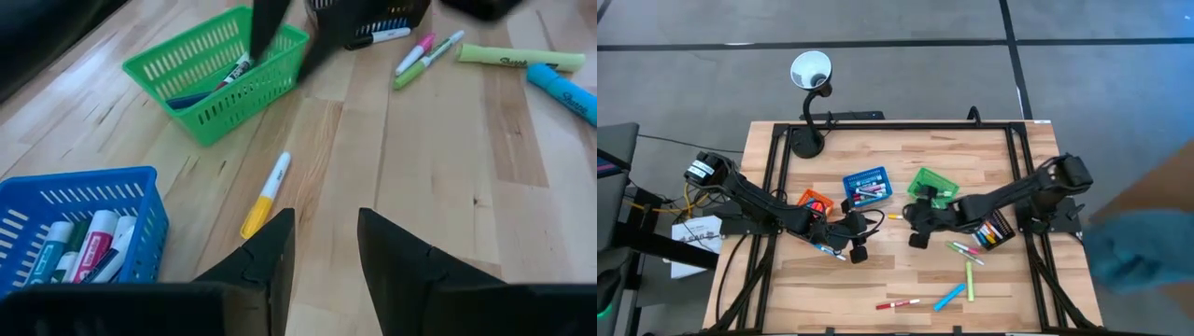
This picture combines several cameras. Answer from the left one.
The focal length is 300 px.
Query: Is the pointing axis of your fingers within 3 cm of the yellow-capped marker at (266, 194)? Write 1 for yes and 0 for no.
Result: 0
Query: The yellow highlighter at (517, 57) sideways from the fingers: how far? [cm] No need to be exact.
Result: 22 cm to the right
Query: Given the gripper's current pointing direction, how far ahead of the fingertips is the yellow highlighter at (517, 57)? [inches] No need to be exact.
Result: about 10 in
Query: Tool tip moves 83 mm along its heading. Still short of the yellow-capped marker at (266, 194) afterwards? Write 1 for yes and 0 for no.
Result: 1
